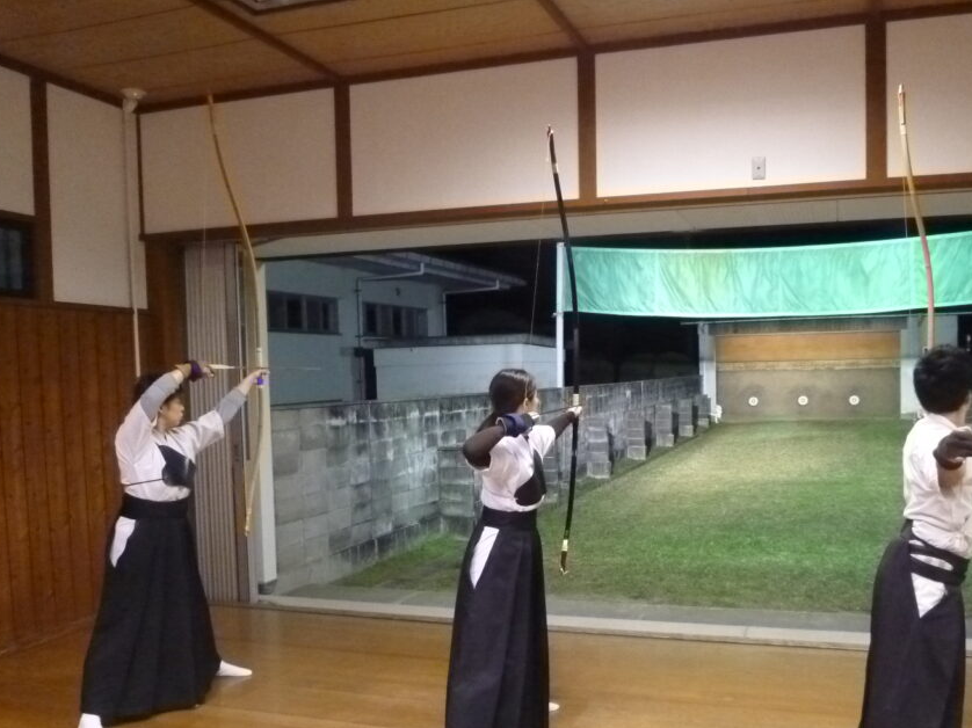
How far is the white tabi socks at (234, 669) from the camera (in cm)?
432.9
